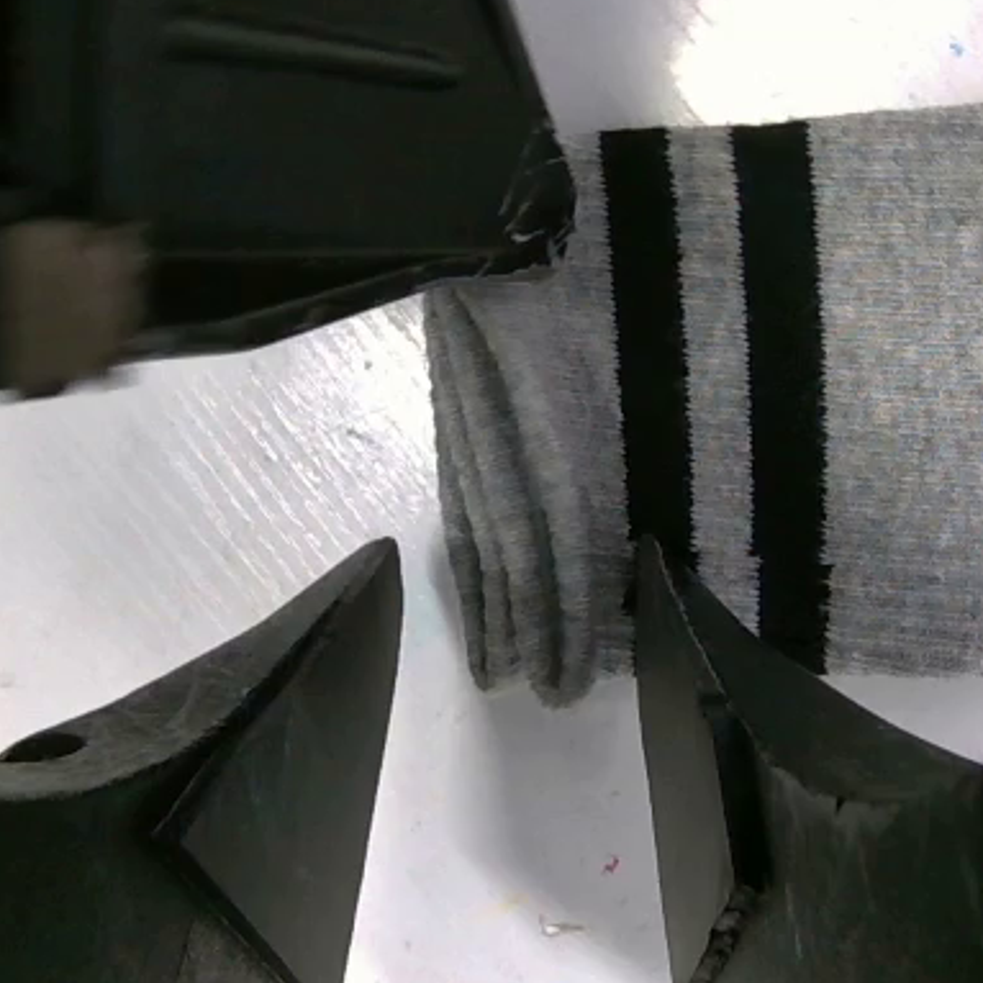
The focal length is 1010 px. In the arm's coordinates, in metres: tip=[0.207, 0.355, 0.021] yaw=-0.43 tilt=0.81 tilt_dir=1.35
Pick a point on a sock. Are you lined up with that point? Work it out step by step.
Sock: pixel (971, 388)
Going straight down, the gripper lands at: (522, 565)
Offset right in the image ≈ 0.064 m
Offset up in the image ≈ 0.027 m
Image right, in the arm's axes = (cos(yaw), sin(yaw)) = (cos(-0.43), sin(-0.43)) = (0.909, -0.417)
Image up, in the arm's axes = (-sin(yaw), cos(yaw)) = (0.417, 0.909)
Move = offset right * image right + offset up * image up = 0.064 * (0.909, -0.417) + 0.027 * (0.417, 0.909) = (0.069, -0.002) m
Goal = tip + move = (0.207, 0.355) + (0.069, -0.002) = (0.276, 0.353) m
Distance to move = sqrt(0.069^2 + (-0.002)^2) = 0.069 m
Lined up (within 0.02 m)? 0.069 >= 0.02, so no
